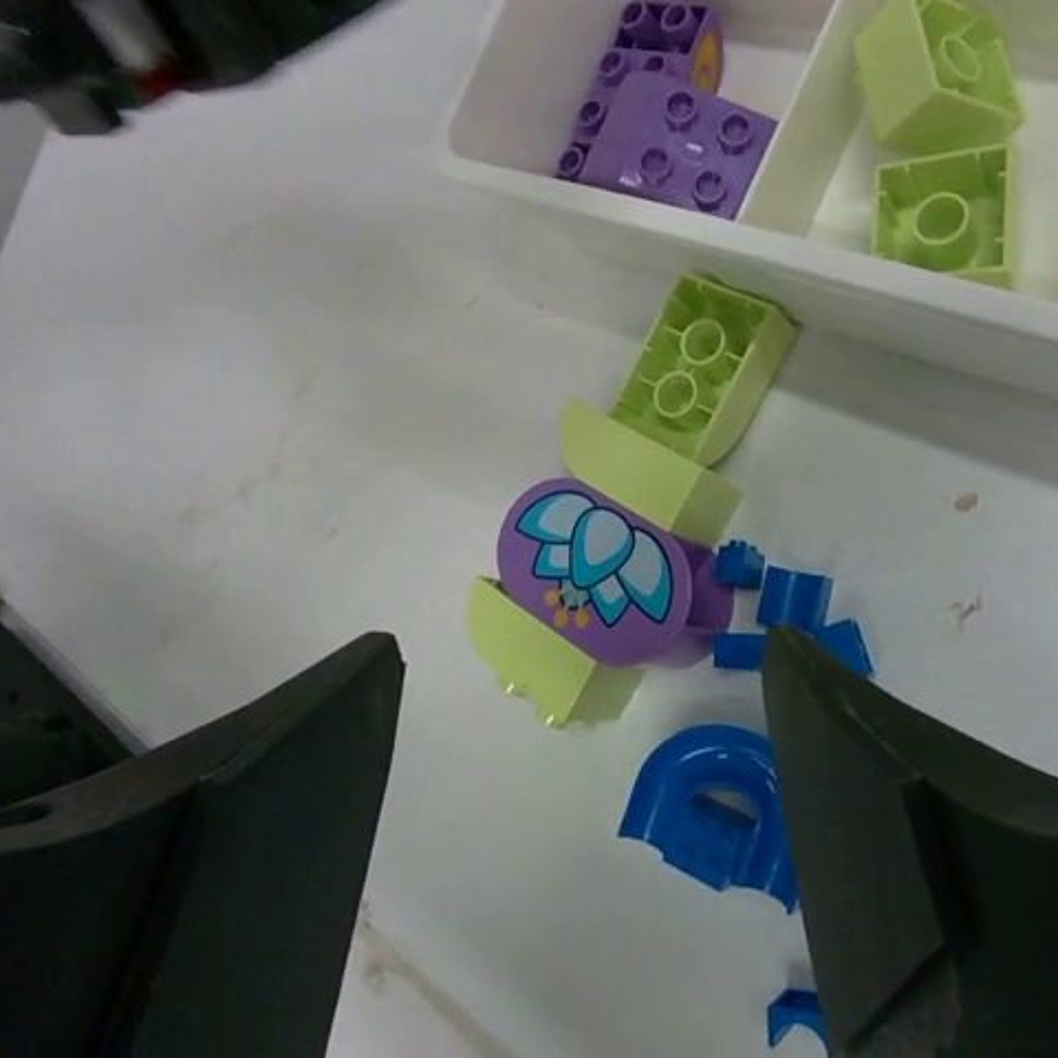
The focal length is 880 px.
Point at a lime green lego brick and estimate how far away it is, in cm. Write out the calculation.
Position in the image: (931, 56)
Edge pixels: (863, 84), (1009, 62)
Span in the image = √((1009 − 863)² + (84 − 62)²) = 148 px
Physical span ≈ 3.7 cm
Depth = focal length × physical span / span in the image = 880 × 3.7 / 148 = 22.0 cm
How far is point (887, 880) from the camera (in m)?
0.083
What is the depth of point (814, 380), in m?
0.244
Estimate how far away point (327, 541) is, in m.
0.327
